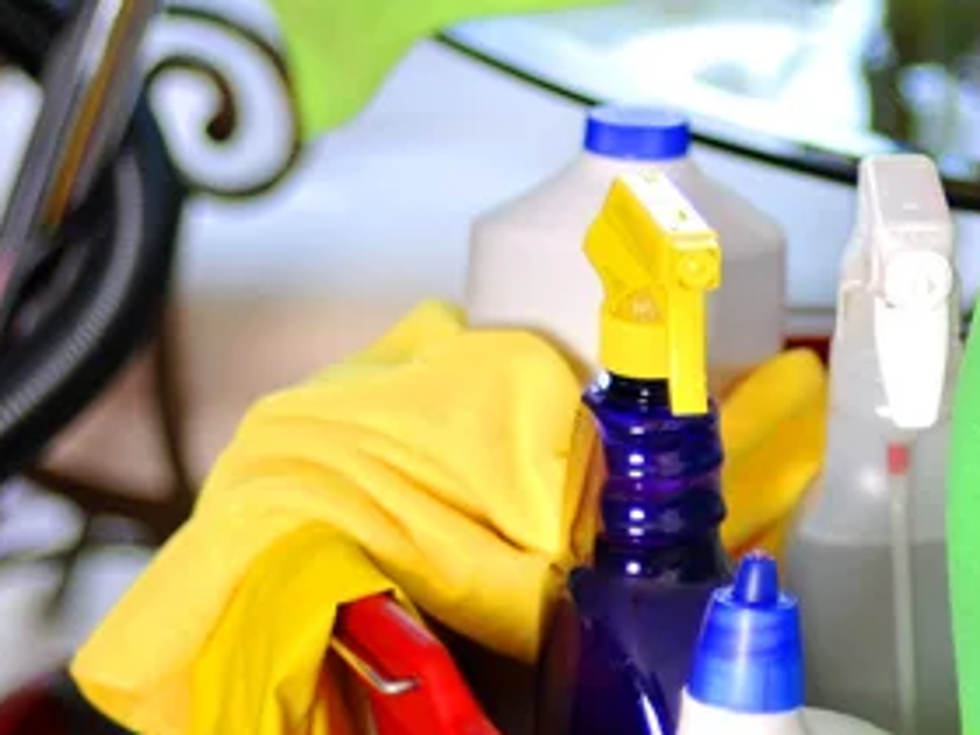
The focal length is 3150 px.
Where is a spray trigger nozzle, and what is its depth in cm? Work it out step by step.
Position in the image: (904, 281)
Opposite edges: (894, 155), (918, 428)
Size in the image = sqrt((918 - 894)**2 + (428 - 155)**2) = 274 px
Actual size ~ 8.7 cm
Depth = focal length * actual size / size in the image = 3150 * 8.7 / 274 = 100.0 cm
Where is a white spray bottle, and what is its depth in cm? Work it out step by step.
Position in the image: (887, 470)
Opposite edges: (880, 722), (894, 155)
Size in the image = sqrt((894 - 880)**2 + (722 - 155)**2) = 567 px
Actual size ~ 18.6 cm
Depth = focal length * actual size / size in the image = 3150 * 18.6 / 567 = 103.3 cm
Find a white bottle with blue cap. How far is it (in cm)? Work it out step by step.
Position in the image: (561, 271)
Opposite edges: (470, 232), (785, 264)
Size in the image = sqrt((785 - 470)**2 + (264 - 232)**2) = 317 px
Actual size ~ 11.4 cm
Depth = focal length * actual size / size in the image = 3150 * 11.4 / 317 = 113.3 cm
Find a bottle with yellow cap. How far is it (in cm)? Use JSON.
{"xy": [642, 509], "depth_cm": 102.5}
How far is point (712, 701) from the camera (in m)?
0.957
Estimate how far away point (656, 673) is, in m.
1.018
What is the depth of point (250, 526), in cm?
107.9
